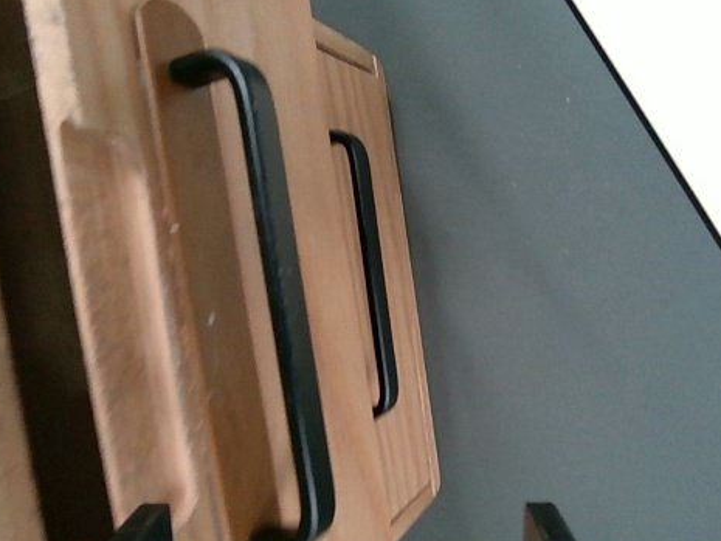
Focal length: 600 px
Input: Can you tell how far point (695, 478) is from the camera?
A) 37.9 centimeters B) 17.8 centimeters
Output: A
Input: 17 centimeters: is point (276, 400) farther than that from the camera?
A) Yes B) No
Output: A
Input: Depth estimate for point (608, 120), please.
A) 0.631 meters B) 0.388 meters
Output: B
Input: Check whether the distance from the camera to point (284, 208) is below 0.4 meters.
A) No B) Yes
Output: B
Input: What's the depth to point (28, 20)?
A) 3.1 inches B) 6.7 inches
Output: B
